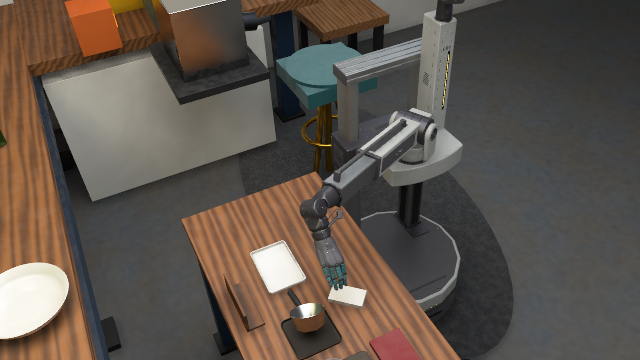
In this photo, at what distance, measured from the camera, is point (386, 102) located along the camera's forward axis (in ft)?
14.149

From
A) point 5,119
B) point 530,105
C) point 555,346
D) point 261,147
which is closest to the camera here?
point 5,119

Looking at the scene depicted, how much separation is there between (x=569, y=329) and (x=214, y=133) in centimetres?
231.6

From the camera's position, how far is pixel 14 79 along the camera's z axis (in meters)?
2.809

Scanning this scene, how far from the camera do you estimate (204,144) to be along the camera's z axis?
368.9 cm

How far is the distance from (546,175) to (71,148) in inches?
112.97

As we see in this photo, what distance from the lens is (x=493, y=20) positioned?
521.0 centimetres

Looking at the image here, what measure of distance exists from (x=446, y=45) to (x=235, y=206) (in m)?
1.046

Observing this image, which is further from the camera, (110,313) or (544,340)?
(110,313)

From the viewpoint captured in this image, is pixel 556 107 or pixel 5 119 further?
pixel 556 107

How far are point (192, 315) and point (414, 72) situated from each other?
1644 mm

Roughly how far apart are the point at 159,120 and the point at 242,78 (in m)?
1.002

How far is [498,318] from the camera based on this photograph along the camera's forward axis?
2843 mm

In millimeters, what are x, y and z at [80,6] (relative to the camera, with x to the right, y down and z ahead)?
(-1199, -868, 2883)

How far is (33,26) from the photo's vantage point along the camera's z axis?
323.5 centimetres

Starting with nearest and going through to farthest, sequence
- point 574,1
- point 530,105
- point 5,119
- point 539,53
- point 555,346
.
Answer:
point 5,119, point 555,346, point 530,105, point 539,53, point 574,1

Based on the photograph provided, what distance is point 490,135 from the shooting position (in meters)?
3.959

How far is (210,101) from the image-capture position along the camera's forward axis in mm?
3520

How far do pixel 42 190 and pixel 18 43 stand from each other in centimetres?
131.8

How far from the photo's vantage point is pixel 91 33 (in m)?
2.890

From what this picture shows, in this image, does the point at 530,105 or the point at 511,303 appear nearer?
the point at 511,303

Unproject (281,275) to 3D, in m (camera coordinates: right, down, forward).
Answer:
(-0.138, 0.342, 2.062)

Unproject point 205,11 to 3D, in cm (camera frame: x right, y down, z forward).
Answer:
(-49.2, -72.4, 247.5)
